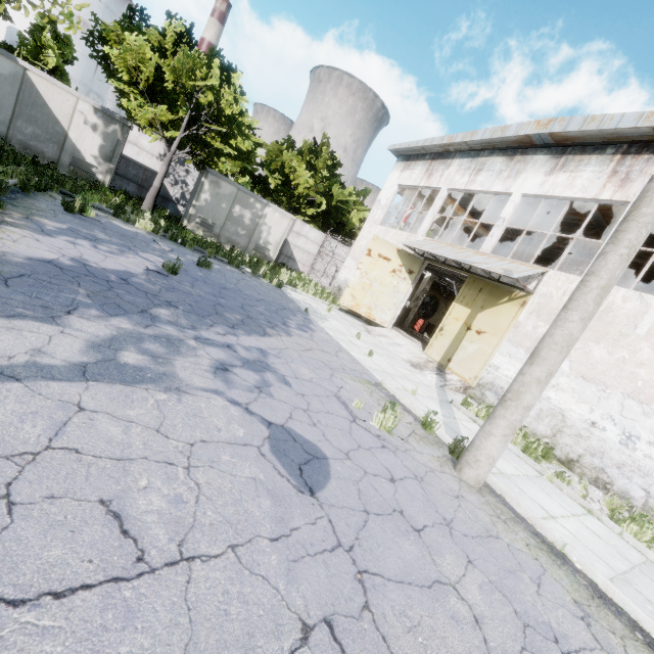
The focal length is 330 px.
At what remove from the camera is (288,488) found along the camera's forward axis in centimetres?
322

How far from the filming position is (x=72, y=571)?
1.81 meters

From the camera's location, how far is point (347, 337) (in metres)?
11.8

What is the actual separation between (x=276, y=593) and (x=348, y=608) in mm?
576

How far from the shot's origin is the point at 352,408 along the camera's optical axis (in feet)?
18.8

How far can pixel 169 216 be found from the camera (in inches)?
647

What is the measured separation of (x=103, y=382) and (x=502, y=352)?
12.2 m

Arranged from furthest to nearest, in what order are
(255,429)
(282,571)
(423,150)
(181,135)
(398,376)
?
1. (423,150)
2. (181,135)
3. (398,376)
4. (255,429)
5. (282,571)

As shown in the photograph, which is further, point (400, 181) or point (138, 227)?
point (400, 181)

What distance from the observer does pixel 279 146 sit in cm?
2303

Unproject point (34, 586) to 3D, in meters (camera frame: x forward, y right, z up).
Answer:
(1.68, -1.50, -1.33)

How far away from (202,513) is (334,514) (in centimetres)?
130

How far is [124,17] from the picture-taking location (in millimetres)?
18703

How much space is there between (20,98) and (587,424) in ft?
76.7

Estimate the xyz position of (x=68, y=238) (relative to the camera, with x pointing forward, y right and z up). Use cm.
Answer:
(705, -557, 191)

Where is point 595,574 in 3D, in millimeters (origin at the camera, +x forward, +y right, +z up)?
(4359, 3576, -3304)

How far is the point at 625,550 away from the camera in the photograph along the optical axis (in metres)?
5.94

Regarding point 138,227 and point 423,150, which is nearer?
point 138,227

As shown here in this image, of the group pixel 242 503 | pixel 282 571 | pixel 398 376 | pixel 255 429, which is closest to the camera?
pixel 282 571

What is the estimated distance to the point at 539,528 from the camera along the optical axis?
4.97 m

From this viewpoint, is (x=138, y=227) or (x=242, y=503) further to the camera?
(x=138, y=227)

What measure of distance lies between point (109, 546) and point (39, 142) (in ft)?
60.4

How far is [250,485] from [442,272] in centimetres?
1723
